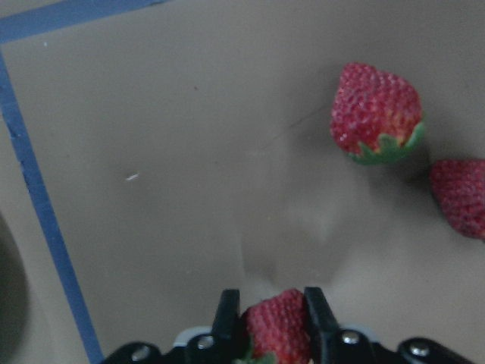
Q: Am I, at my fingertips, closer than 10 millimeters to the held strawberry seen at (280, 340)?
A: no
